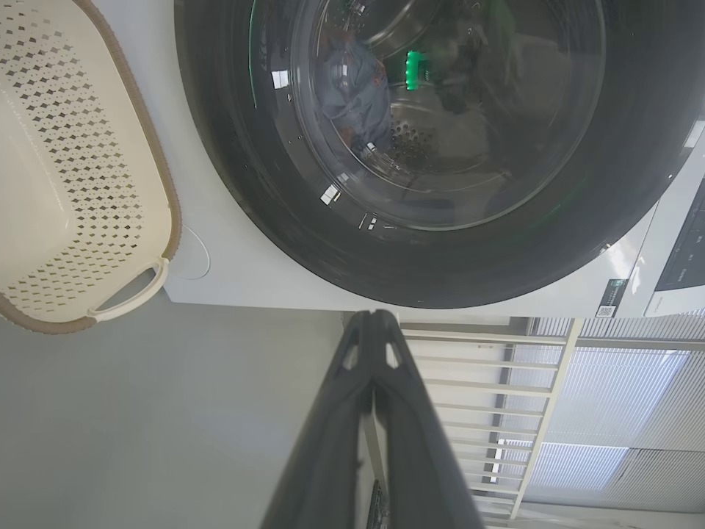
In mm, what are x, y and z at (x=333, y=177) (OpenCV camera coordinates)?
(-23, -104, 432)

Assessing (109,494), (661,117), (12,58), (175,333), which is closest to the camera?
(661,117)

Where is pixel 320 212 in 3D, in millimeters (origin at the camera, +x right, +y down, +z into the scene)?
(-36, -59, 417)

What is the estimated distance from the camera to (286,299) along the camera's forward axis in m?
0.556

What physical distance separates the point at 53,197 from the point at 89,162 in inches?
2.57

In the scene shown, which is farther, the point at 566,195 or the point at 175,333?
the point at 175,333

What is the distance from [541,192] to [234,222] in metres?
0.381

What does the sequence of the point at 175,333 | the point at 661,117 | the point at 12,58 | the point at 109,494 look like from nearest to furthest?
the point at 661,117 → the point at 12,58 → the point at 109,494 → the point at 175,333

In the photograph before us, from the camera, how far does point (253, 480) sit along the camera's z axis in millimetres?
901

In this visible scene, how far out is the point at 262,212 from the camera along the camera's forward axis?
41.7 cm

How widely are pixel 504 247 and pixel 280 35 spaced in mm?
319

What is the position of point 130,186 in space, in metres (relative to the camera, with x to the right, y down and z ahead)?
(-0.271, -0.096, 0.453)

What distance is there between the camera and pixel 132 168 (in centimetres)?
44.4

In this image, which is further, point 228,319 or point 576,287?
point 228,319

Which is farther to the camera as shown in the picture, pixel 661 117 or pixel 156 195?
pixel 156 195

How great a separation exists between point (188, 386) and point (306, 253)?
1.397ft

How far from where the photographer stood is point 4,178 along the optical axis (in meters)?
0.400

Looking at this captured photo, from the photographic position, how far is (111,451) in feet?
1.709

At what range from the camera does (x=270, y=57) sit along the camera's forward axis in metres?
0.350

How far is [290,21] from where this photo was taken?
0.348 metres

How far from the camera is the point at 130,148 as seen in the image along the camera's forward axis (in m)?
0.432

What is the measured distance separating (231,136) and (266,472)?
35.78 inches

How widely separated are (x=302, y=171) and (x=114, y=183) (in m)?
0.240
